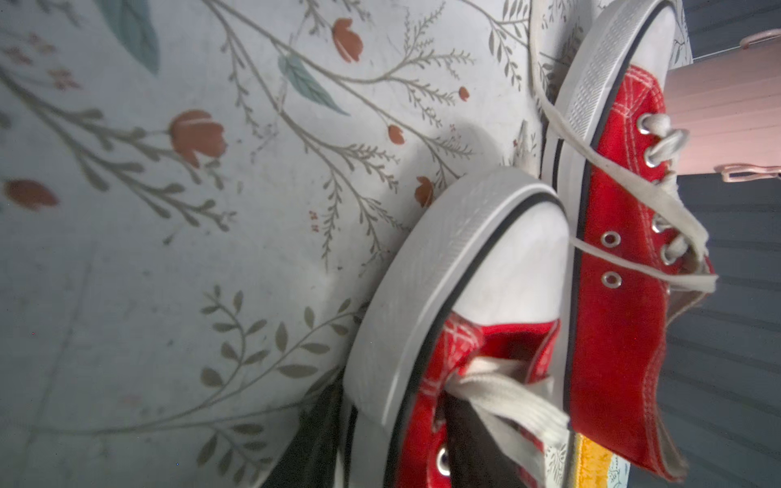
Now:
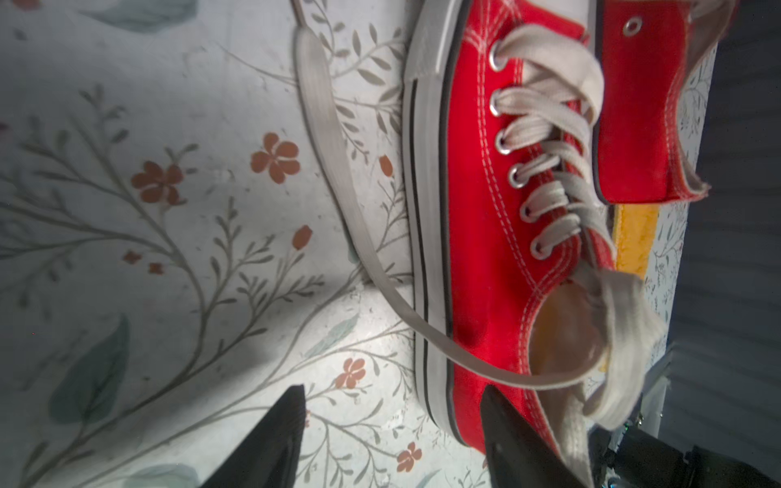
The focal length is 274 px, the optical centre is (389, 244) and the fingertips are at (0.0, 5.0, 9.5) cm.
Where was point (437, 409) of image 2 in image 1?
out of view
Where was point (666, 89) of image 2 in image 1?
[645, 362]
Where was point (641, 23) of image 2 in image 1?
[620, 281]
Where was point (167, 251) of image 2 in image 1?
out of view
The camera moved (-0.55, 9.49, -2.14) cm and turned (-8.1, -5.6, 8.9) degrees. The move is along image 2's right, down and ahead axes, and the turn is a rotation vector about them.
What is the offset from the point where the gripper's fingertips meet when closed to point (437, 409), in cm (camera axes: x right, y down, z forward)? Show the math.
In image 1: out of view, so can't triangulate
Depth by eye: about 14.6 cm
Right of the camera: about 2.5 cm
Down from the camera: about 8.3 cm
Offset = (right, down, depth) - fingertips = (2.5, 8.3, 14.6) - (0.0, 5.0, 9.5) = (2.5, 3.3, 5.1) cm
Between the fingers? no
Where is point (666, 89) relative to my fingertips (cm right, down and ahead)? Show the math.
In image 1: (645, 362)
Lens distortion: small, but non-square pixels can throw off triangulation
Depth by eye: about 15.2 cm
Right of the camera: about 15.4 cm
Down from the camera: about -8.1 cm
Offset = (right, down, depth) - fingertips = (15.4, -8.1, 15.2) - (0.0, 5.0, 9.5) = (15.4, -13.1, 5.7) cm
Between the fingers? no
